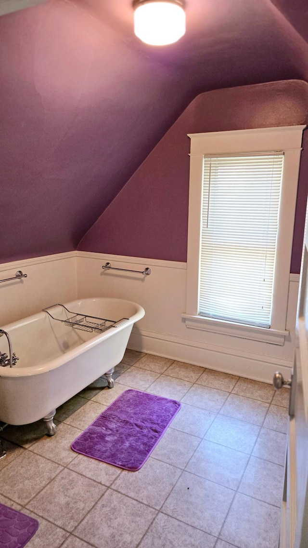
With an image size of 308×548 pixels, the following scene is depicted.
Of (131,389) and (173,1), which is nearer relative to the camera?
(173,1)

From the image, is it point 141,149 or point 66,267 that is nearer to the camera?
point 141,149

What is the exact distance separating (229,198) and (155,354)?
1673mm

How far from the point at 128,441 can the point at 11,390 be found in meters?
0.82

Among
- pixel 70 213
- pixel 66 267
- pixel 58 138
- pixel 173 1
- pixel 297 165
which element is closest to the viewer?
pixel 173 1

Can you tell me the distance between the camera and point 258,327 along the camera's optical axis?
9.65 ft

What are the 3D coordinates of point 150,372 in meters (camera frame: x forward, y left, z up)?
(3.21, 0.03, -0.89)

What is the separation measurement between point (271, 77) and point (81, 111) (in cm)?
137

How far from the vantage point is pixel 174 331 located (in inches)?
134

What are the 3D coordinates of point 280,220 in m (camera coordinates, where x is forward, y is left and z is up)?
(2.71, -0.97, 0.41)

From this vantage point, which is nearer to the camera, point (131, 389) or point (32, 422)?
point (32, 422)

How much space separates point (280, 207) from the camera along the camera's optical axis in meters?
2.70

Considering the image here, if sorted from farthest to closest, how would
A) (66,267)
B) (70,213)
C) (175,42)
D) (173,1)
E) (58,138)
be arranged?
(66,267)
(70,213)
(58,138)
(175,42)
(173,1)

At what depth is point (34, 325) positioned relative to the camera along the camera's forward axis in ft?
9.48

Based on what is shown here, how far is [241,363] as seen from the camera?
3131 millimetres

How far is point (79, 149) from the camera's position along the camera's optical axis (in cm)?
244

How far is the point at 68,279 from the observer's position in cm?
371

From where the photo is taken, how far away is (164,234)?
3250mm

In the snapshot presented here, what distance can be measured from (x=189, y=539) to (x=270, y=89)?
2.84 metres

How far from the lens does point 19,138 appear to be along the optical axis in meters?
1.97

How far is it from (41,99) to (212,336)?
2294 mm

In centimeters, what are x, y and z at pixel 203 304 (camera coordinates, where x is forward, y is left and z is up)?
(320, -44, -27)

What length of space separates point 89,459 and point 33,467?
1.06 ft
